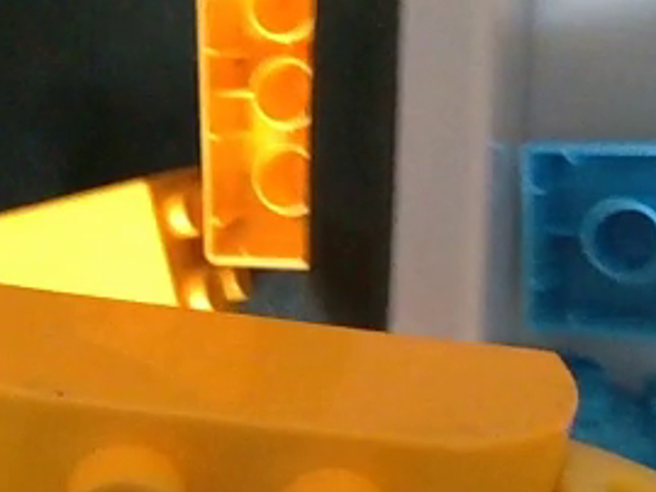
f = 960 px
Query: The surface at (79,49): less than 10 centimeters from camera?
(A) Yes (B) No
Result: B
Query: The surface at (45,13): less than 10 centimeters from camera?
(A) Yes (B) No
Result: B
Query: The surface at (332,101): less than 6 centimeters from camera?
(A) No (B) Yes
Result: A
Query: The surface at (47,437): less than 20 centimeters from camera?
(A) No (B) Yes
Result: B
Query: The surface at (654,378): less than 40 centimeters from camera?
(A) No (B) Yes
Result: B
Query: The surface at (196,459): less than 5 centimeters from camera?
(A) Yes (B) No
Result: B
